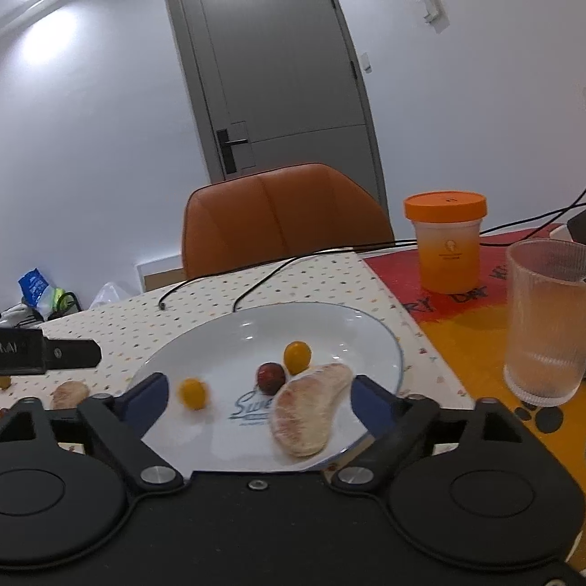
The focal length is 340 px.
The true width of the peeled pomelo segment at pixel (309, 413) is 4 cm.
Measured from the camera, the orange-lidded jar at pixel (447, 241) is 32 cm away.
Ranking the peeled pomelo segment at pixel (309, 413) and the dark red fruit at pixel (271, 377) by depth, the farther comes out as the dark red fruit.
